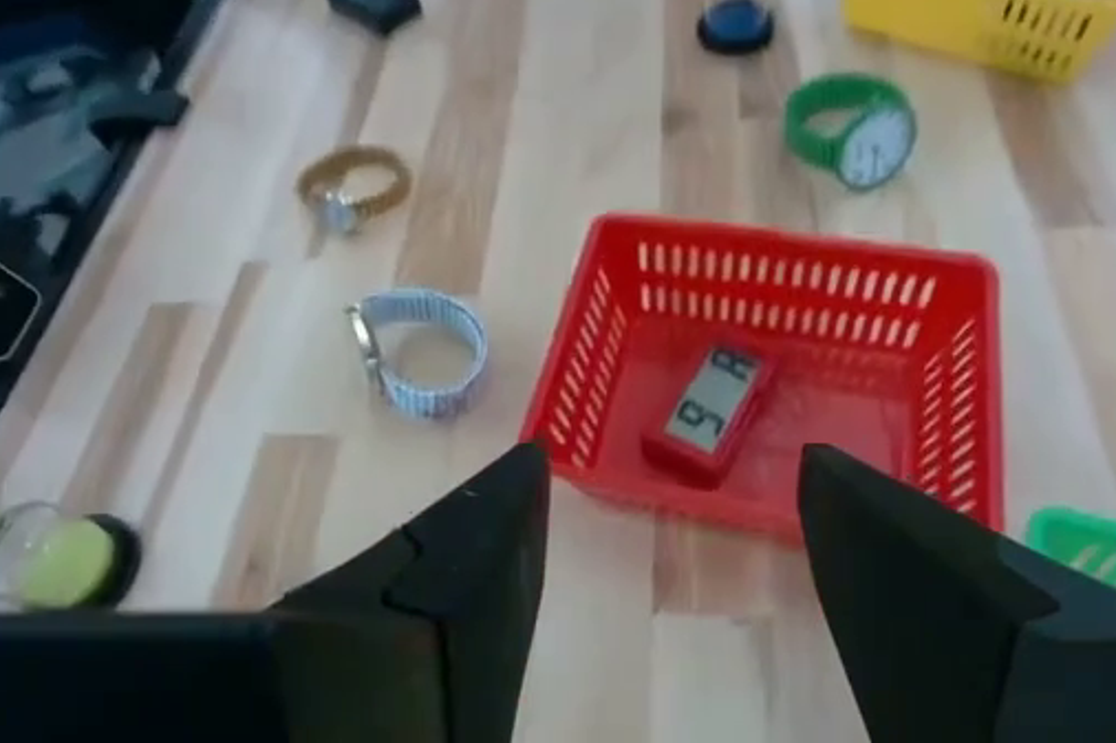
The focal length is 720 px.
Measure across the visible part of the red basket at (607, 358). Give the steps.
True span: about 15.1 cm
Opposite edges: (548, 358), (999, 413)
Apparent span = sqrt((999 - 548)^2 + (413 - 358)^2) = 454 px
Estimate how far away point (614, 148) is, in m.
0.390
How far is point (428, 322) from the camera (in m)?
0.342
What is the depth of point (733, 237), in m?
0.278
